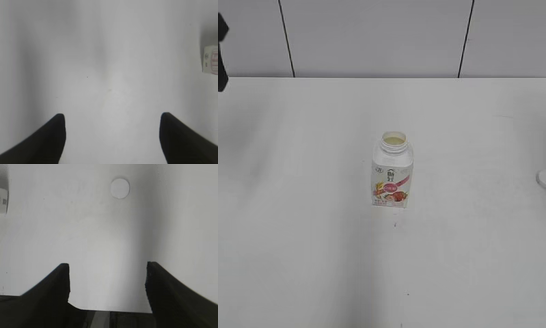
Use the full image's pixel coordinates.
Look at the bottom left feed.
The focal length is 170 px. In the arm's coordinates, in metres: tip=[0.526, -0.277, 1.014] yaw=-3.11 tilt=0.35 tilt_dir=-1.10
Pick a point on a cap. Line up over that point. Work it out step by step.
Cap: pixel (120, 188)
Spot straight below the gripper: (123, 239)
Error right in the image ≈ -0.007 m
Error up in the image ≈ 0.103 m
Image right, in the arm's axes = (cos(yaw), sin(yaw)) = (cos(-3.11), sin(-3.11)) = (-1.000, -0.032)
Image up, in the arm's axes = (-sin(yaw), cos(yaw)) = (0.032, -1.000)
Move = error right × image right + error up × image up = -0.007 × (-1.000, -0.032) + 0.103 × (0.032, -1.000) = (0.010, -0.103) m
Goal = tip + move = (0.526, -0.277) + (0.010, -0.103) = (0.536, -0.380) m
Distance to move = √(0.010² + (-0.103)²) = 0.103 m
Lined up before the move (within 0.02 m)? 0.103 ≥ 0.02, so no
